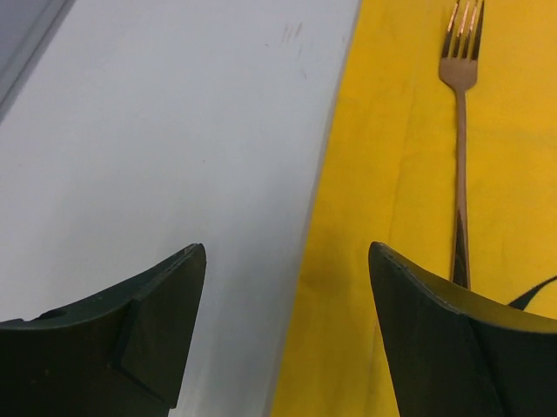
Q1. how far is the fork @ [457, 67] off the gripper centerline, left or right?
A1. 10.9 cm right

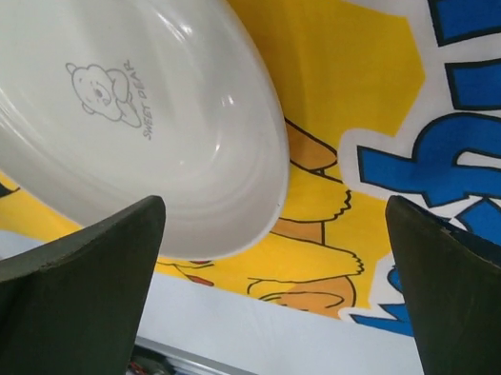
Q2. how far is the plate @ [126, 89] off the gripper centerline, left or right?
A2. 7.0 cm left

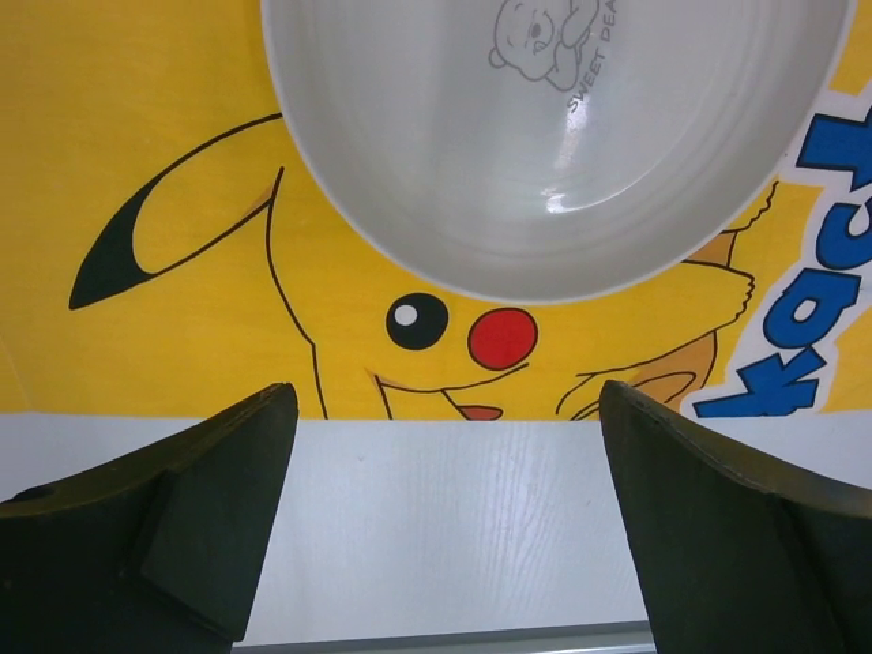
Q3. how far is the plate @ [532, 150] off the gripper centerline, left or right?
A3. 3.4 cm right

